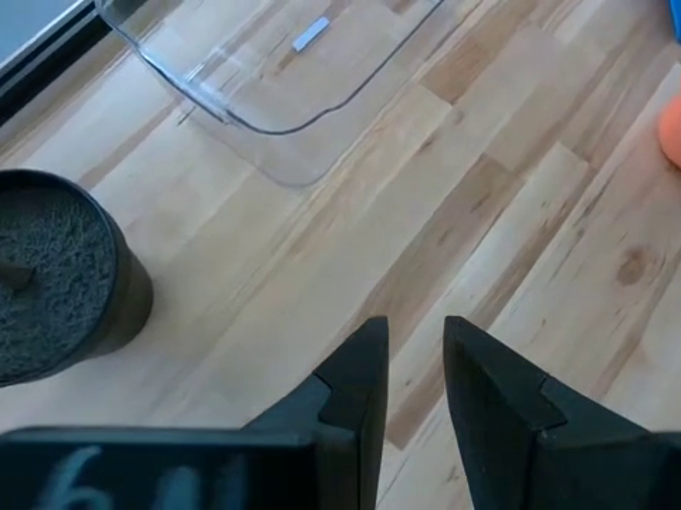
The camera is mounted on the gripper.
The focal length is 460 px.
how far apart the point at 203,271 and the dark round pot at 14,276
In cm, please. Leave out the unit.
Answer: 12.0
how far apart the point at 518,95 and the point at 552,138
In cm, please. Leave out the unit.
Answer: 4.9
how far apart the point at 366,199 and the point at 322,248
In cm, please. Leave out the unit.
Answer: 5.4
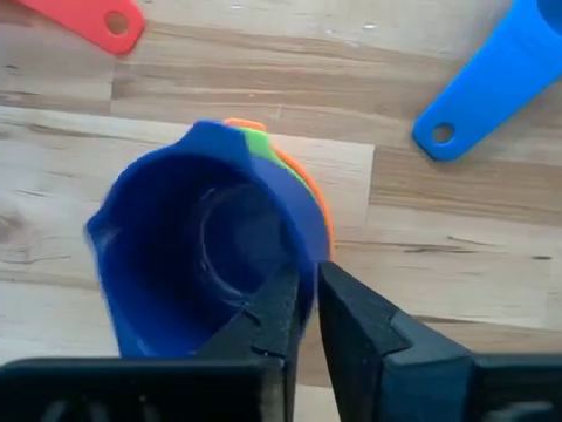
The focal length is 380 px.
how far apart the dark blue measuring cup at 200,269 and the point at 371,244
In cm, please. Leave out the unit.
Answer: 9.5
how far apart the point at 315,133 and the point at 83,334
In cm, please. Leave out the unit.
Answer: 16.8
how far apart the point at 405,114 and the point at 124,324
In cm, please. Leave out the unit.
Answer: 17.1
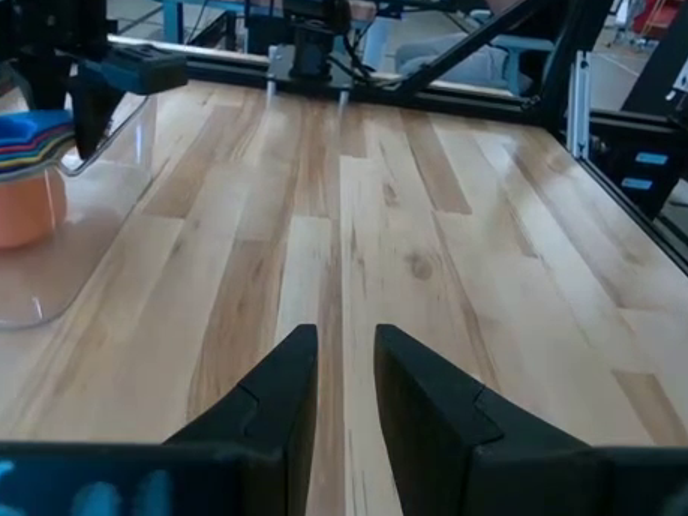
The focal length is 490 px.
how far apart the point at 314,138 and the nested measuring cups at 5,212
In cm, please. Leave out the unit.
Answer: 35.8
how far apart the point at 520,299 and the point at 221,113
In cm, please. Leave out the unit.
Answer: 43.1
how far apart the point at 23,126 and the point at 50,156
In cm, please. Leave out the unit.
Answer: 2.9
